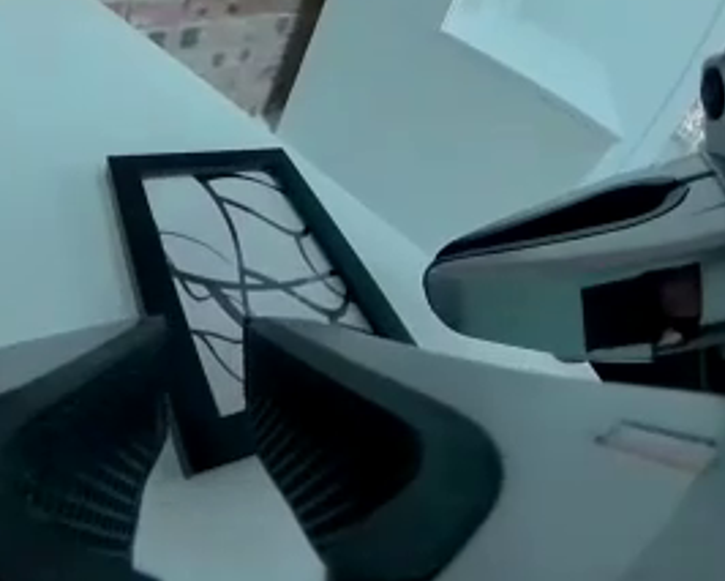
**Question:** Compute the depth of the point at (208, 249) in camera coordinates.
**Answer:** About 179 millimetres.

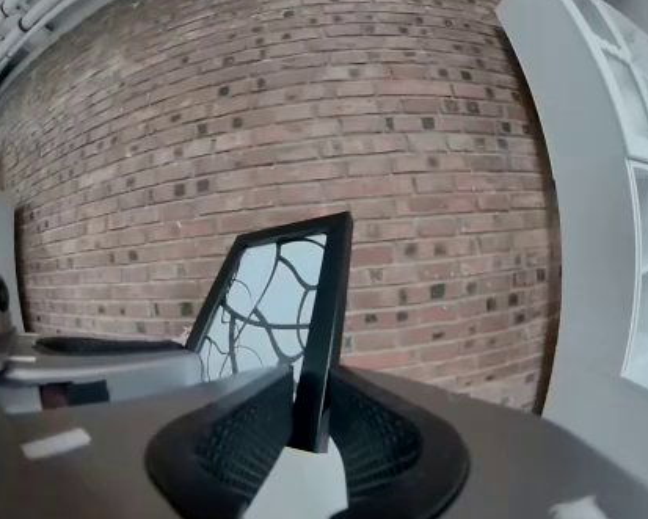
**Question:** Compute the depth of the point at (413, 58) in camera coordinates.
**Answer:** About 560 millimetres.

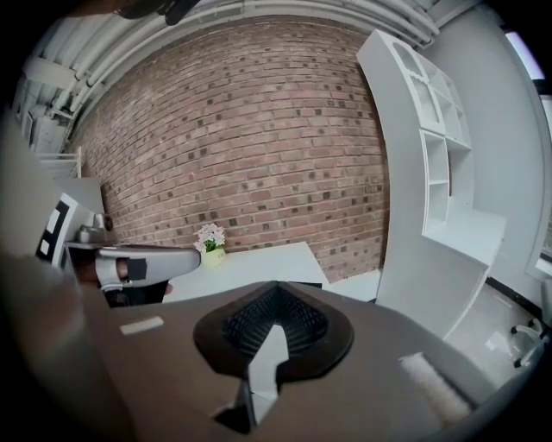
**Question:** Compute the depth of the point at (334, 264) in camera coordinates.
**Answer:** About 787 millimetres.

